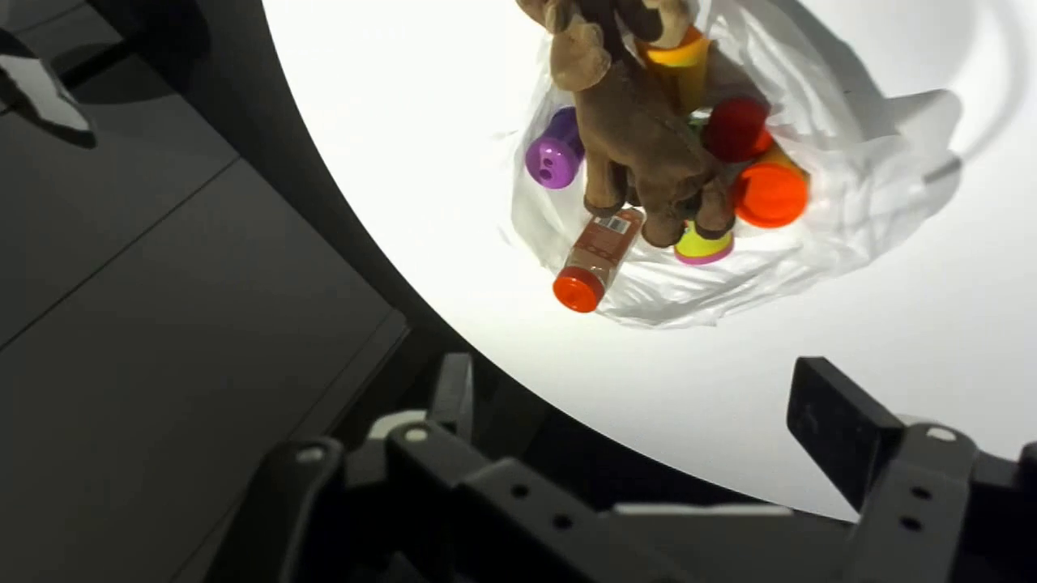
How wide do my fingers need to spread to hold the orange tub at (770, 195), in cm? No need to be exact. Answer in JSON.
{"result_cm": 5}
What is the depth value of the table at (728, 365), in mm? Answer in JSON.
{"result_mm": 671}
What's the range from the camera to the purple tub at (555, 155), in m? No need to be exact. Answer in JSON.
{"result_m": 0.47}
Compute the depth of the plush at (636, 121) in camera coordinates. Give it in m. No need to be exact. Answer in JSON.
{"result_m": 0.36}
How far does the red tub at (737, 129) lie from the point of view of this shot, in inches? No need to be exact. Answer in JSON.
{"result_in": 16}
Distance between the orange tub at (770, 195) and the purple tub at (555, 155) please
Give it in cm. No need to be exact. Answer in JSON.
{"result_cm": 16}
